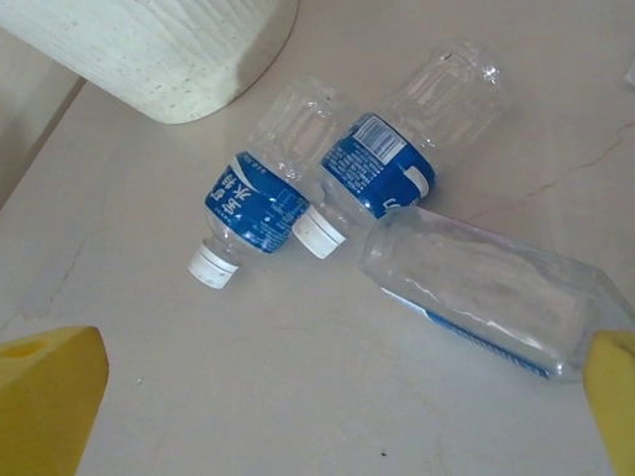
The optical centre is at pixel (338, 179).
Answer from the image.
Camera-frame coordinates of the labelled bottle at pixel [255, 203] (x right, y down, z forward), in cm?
-5.5, 1.6, 31.9

